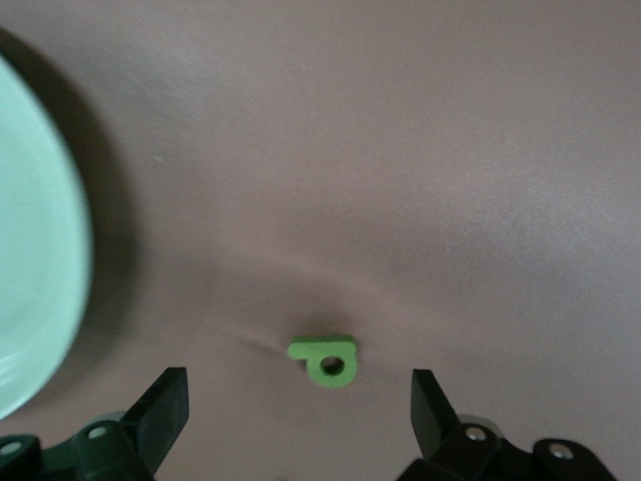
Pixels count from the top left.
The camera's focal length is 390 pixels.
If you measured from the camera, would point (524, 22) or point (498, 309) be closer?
It looks like point (524, 22) is nearer.

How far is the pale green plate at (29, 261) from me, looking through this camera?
The pale green plate at (29, 261) sits about 180mm away.

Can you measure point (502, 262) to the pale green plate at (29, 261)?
It comes to 222mm.

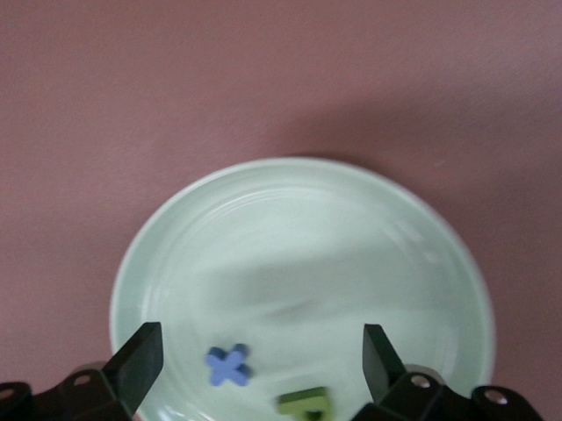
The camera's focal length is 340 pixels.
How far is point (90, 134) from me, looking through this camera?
Point (90, 134) sits about 196mm away.

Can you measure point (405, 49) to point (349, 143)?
It comes to 54mm.

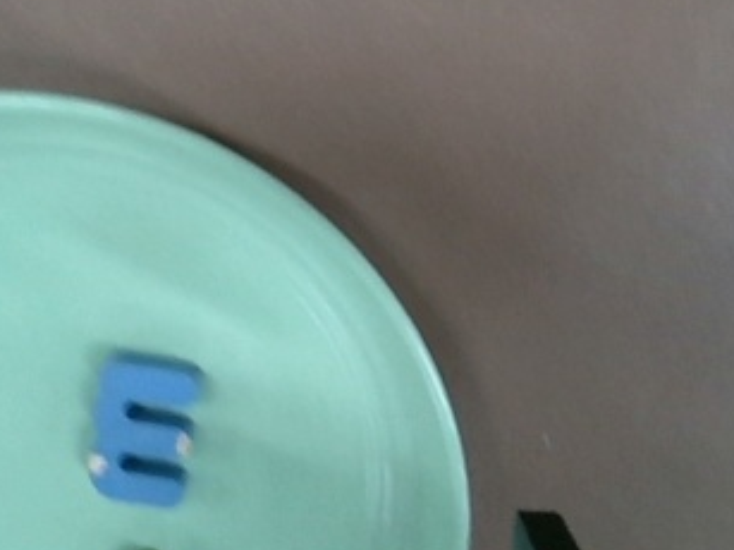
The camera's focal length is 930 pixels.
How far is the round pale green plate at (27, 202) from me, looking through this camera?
The round pale green plate at (27, 202) sits about 211mm away.

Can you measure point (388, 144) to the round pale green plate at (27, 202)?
It comes to 86mm.

